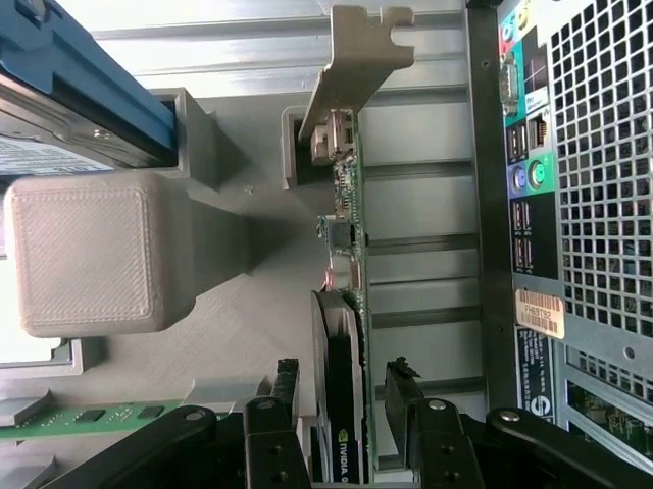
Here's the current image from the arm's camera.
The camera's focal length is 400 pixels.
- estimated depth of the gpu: 13.8 cm
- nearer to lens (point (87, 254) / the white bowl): not in view
